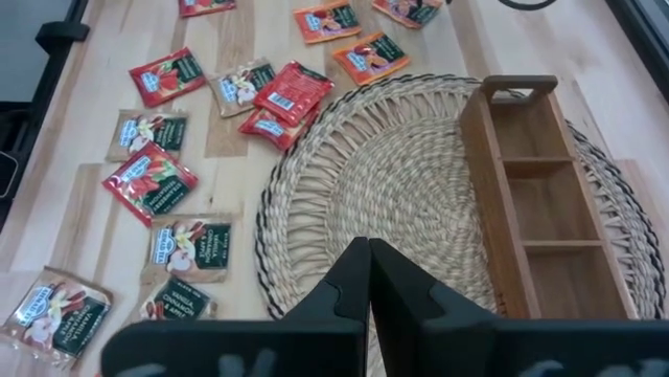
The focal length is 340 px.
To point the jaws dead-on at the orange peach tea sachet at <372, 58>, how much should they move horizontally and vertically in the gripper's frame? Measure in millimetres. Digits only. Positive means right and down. [34, -63]
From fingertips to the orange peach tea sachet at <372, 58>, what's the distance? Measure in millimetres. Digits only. 362
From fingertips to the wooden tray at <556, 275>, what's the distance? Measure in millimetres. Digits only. 270
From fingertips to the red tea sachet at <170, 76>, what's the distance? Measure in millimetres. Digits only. 388
